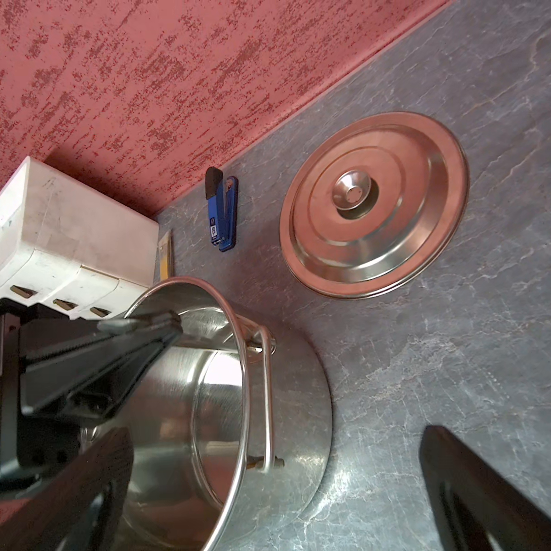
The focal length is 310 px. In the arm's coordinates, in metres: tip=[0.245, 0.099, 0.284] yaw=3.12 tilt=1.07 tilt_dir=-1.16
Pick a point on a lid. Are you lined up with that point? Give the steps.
Lid: at (376, 198)
Going straight down, the gripper lands at: (450, 437)
Offset right in the picture ≈ -0.025 m
Offset up in the picture ≈ 0.258 m
Picture right, in the arm's axes = (cos(yaw), sin(yaw)) = (cos(3.12), sin(3.12)) = (-1.000, 0.022)
Picture up, in the arm's axes = (-sin(yaw), cos(yaw)) = (-0.022, -1.000)
Move = offset right × picture right + offset up × picture up = -0.025 × (-1.000, 0.022) + 0.258 × (-0.022, -1.000) = (0.019, -0.259) m
Target = tip + move = (0.245, 0.099) + (0.019, -0.259) = (0.264, -0.160) m
Length of the move = √(0.019² + (-0.259)²) = 0.260 m
Lined up (within 0.02 m)? 0.260 ≥ 0.02, so no
